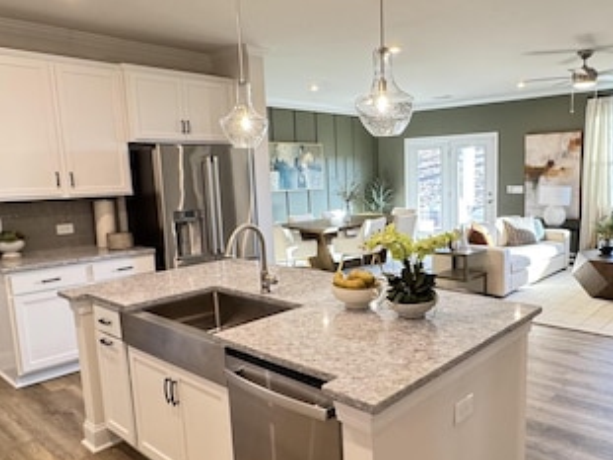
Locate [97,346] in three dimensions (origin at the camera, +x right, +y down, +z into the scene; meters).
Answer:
(-1.12, 0.66, 3.05)

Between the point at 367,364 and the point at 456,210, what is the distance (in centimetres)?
813

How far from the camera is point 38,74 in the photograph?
426cm

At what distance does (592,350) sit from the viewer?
3.87 m

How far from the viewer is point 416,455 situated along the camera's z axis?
1615 mm

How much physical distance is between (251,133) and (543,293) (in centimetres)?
434

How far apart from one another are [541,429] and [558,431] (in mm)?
102

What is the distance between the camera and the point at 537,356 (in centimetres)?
385

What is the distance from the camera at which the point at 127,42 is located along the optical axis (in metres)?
4.98

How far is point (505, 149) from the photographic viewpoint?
326 inches

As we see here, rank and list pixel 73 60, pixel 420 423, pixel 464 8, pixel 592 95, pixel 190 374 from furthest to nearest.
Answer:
1. pixel 592 95
2. pixel 73 60
3. pixel 464 8
4. pixel 190 374
5. pixel 420 423

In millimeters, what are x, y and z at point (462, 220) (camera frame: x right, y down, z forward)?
(3039, -180, 9239)

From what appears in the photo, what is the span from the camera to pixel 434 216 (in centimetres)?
963

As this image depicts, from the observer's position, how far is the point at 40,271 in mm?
4111

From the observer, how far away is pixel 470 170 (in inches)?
352

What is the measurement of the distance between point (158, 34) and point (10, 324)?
2.60 meters

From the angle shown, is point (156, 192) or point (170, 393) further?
point (156, 192)

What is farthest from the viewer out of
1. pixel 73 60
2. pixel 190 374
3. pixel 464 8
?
pixel 73 60

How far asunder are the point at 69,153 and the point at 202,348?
2860 mm

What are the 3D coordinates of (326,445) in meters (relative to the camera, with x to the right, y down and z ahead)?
(0.08, 0.69, 1.59)

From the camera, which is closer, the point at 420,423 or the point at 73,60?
the point at 420,423

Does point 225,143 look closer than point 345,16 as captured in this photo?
No

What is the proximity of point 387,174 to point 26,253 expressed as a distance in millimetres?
7129
